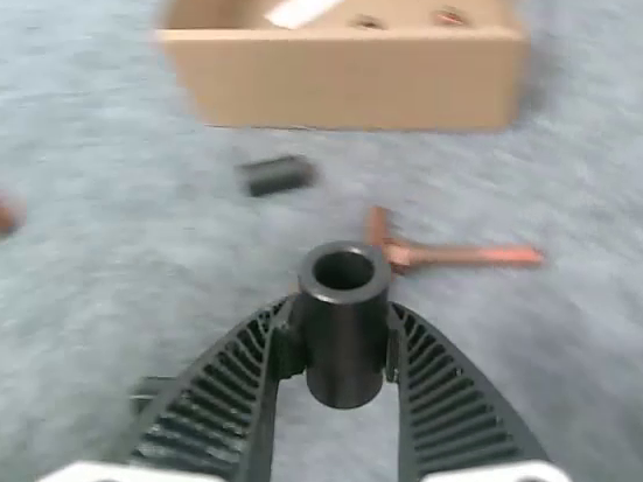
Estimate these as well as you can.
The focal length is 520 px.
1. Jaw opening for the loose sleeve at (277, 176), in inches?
0.8 in
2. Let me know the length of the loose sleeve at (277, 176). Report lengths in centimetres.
3.8 cm
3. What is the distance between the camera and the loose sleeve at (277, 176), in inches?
11.3 in
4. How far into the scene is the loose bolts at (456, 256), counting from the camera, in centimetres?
25.7 cm
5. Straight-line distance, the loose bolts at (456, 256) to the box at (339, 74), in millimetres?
114 mm
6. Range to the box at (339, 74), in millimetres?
279 mm
